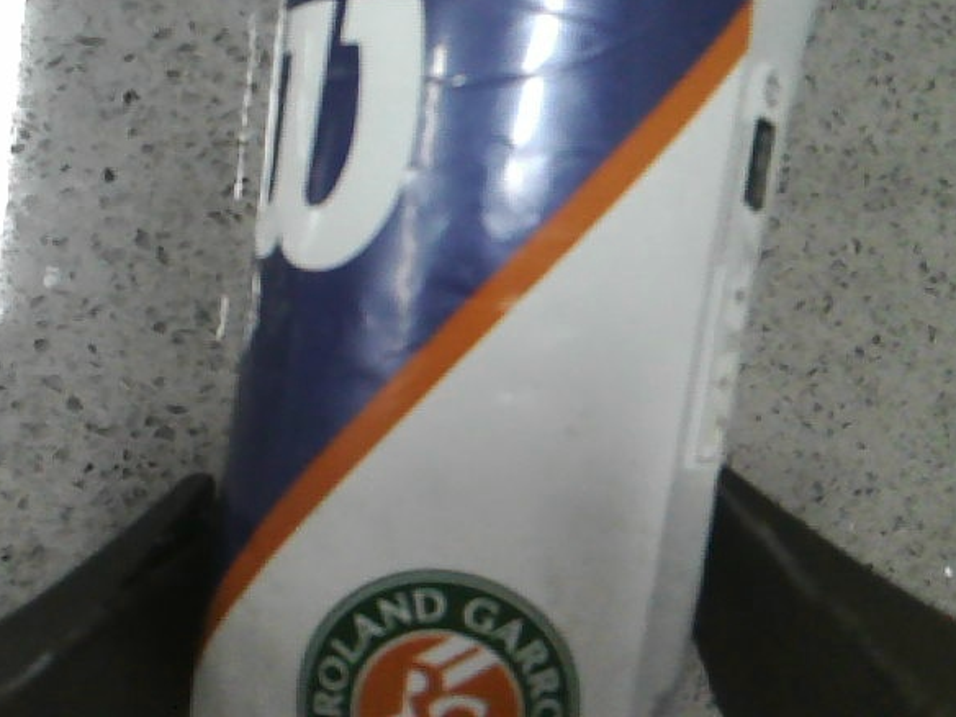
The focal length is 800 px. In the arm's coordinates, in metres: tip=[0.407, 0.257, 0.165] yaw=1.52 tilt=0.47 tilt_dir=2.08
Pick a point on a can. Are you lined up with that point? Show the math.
Can: pixel (527, 126)
Spot straight below the gripper: (454, 526)
Gap right in the image ≈ -0.008 m, after correcting for the viewing angle (in raw pixels, the point is right of the landing spot)
Gap up in the image ≈ 0.053 m
Image right, in the arm's axes = (cos(yaw), sin(yaw)) = (cos(1.52), sin(1.52)) = (0.051, 0.999)
Image up, in the arm's axes = (-sin(yaw), cos(yaw)) = (-0.999, 0.051)
Move = gap right × image right + gap up × image up = -0.008 × (0.051, 0.999) + 0.053 × (-0.999, 0.051) = (-0.053, -0.005) m
Target = tip + move = (0.407, 0.257) + (-0.053, -0.005) = (0.354, 0.252) m
Length of the move = √((-0.053)² + (-0.005)²) = 0.053 m
Lined up (within 0.02 m)? 0.053 ≥ 0.02, so no
